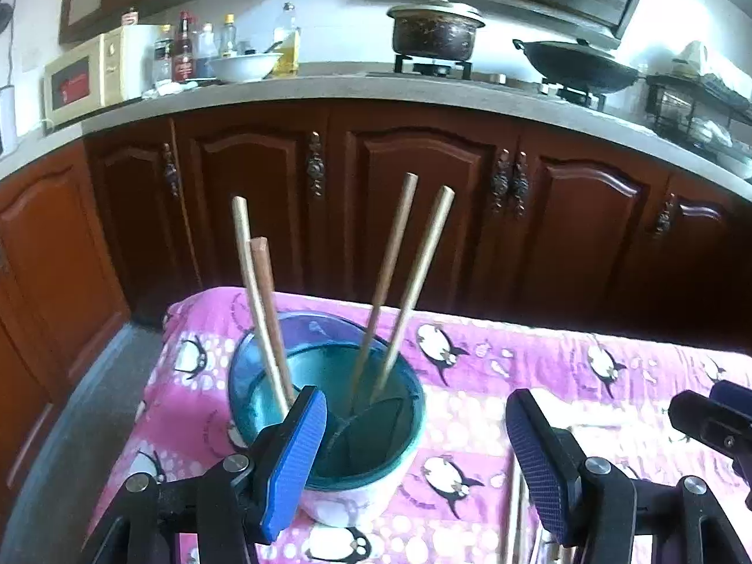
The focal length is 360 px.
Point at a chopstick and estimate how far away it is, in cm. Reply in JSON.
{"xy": [443, 202], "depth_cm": 21.4}
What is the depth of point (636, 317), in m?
0.905
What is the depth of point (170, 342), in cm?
36.3
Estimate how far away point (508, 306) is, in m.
0.915
